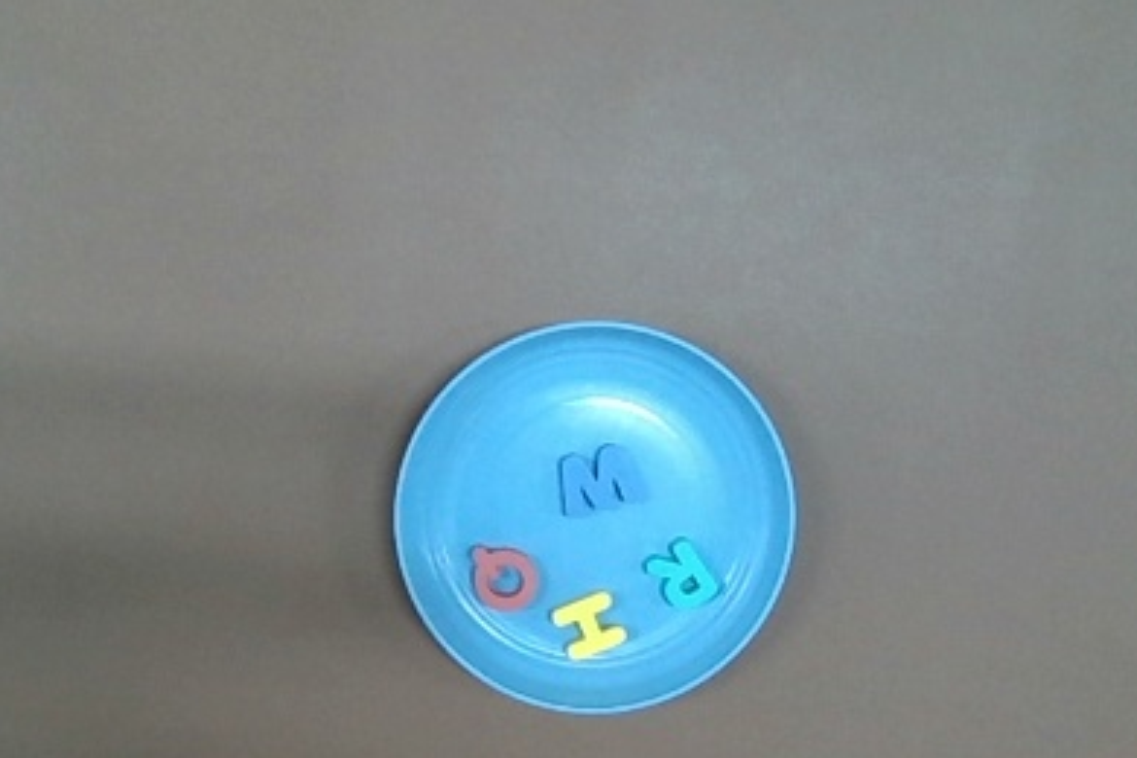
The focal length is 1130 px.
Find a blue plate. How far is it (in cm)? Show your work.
Location: (596, 479)
Opposite edges: (395, 518), (794, 518)
Size in the image = 794 - 395 = 399 px
Real size ≈ 19.7 cm
Depth = focal length · real size / size in the image = 1130 · 19.7 / 399 = 55.8 cm
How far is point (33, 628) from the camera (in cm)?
58.9
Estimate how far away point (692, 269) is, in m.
0.554
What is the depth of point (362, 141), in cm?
54.3
